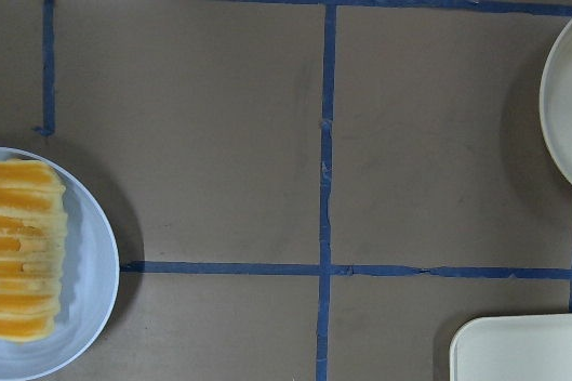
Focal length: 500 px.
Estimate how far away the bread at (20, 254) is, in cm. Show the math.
Real span ~ 15.0 cm
Edges: (20, 160), (20, 342)
Span in pixels = 342 - 160 = 182 px
Depth = focal length * real span / span in pixels = 500 * 15.0 / 182 = 41.2 cm
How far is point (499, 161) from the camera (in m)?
0.460
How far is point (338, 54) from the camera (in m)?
0.444
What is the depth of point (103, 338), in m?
0.458
